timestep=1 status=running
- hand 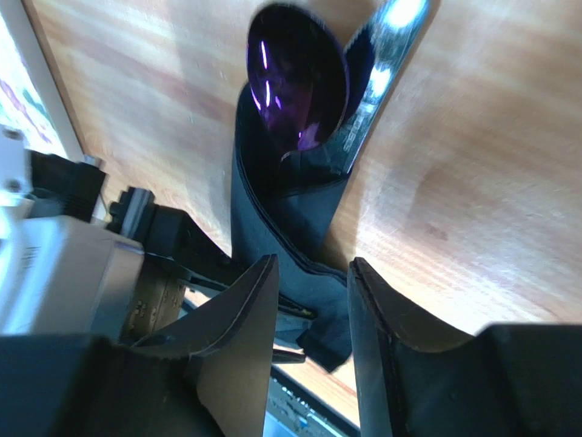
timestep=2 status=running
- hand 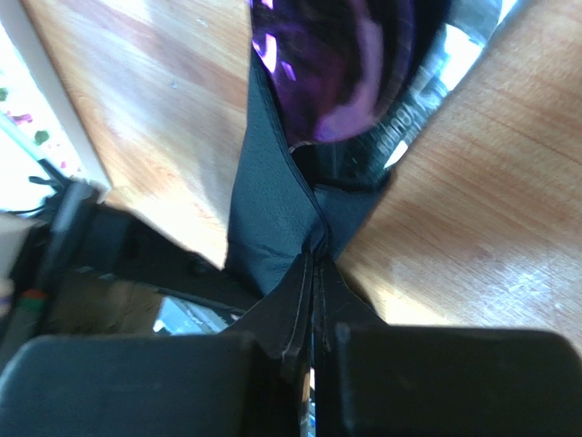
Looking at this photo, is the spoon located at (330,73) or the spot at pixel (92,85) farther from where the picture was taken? The spot at pixel (92,85).
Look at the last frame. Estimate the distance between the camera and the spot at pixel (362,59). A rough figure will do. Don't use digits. Eight centimetres.
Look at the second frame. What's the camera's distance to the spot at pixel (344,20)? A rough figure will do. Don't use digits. Eight centimetres.
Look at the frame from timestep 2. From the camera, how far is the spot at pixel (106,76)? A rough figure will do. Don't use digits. Twenty-one centimetres.
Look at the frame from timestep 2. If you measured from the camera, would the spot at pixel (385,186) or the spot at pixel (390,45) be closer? The spot at pixel (390,45).
